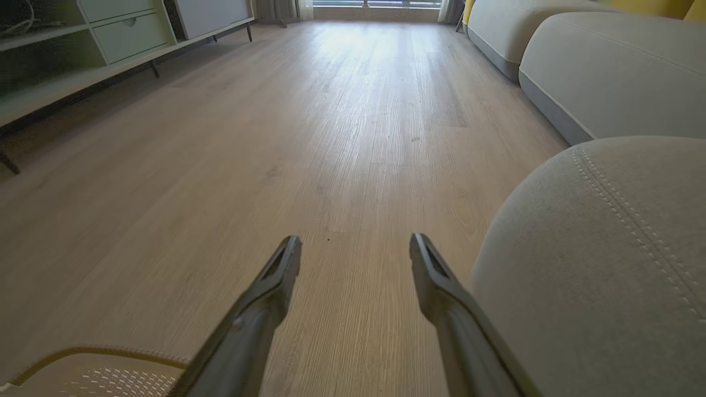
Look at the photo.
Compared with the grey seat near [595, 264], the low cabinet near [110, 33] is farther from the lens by 34.9 inches.
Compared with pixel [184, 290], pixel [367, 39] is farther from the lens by 66.9 inches.
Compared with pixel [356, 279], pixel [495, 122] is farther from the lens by 19.9 inches.
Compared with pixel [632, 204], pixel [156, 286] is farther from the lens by 13.6 inches.
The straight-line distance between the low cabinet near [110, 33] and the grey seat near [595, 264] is 64.5 inches.
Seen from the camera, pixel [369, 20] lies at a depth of 116.7 inches.
